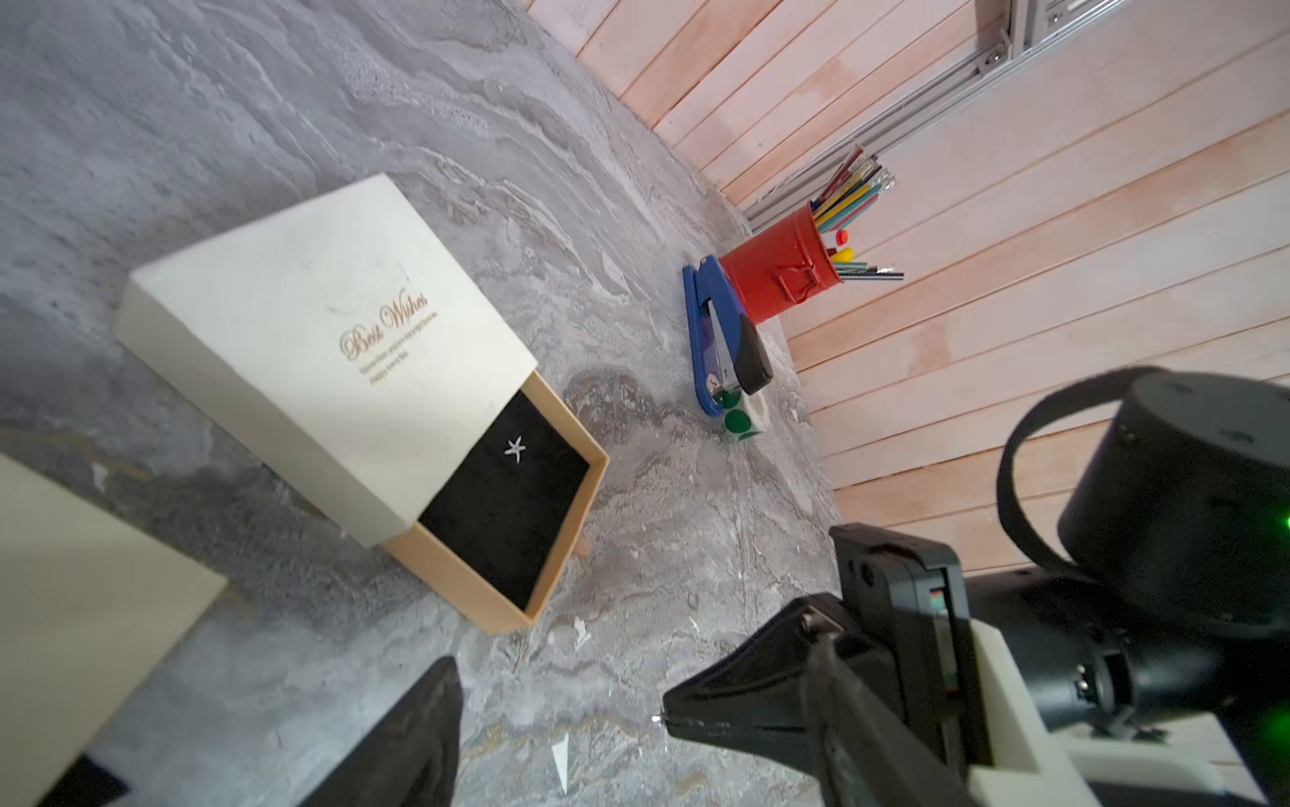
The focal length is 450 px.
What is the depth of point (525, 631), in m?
0.200
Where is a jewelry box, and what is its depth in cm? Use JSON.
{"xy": [314, 350], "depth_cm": 13.6}
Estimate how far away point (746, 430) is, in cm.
41.7
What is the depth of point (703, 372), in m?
0.404
